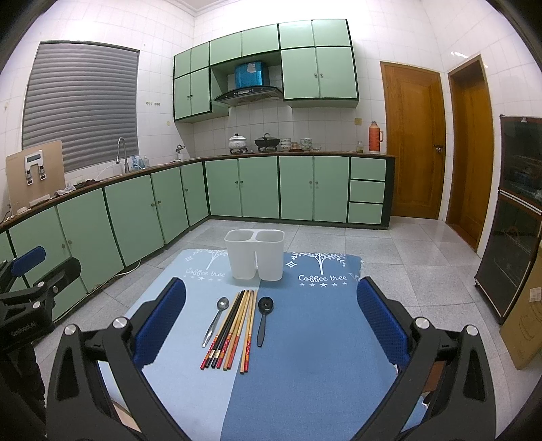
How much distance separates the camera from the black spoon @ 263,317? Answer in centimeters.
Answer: Approximately 41.7 cm.
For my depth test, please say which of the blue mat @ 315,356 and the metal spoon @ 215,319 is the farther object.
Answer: The metal spoon.
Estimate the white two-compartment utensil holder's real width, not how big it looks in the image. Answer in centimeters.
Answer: Approximately 14.4 cm.
